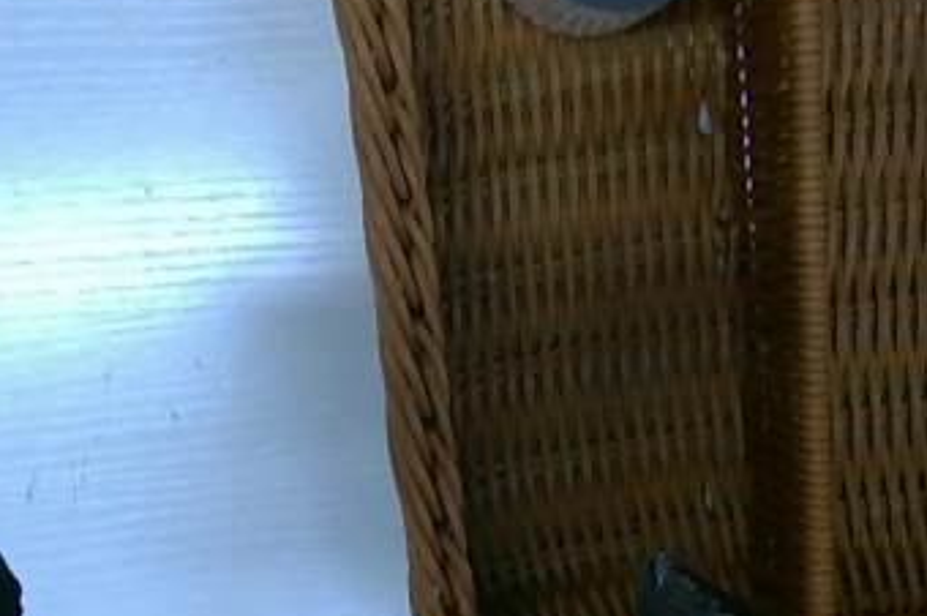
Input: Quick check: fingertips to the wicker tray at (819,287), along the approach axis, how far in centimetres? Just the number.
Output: 11.1
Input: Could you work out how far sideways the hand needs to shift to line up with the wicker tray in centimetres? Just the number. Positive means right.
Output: 11.4
